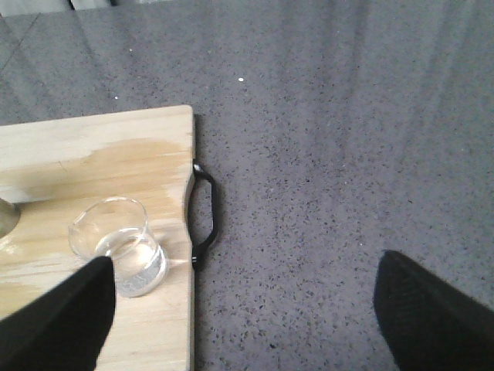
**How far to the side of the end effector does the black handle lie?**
About 0.038 m to the left, I think.

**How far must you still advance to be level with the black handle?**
0.162 m or so.

